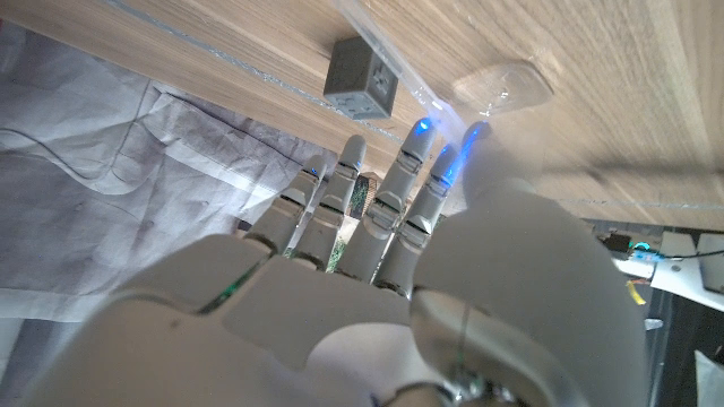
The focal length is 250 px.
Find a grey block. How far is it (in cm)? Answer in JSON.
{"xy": [360, 85], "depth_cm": 23.5}
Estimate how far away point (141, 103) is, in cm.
49.8
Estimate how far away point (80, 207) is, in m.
0.459
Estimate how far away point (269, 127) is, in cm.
62.3
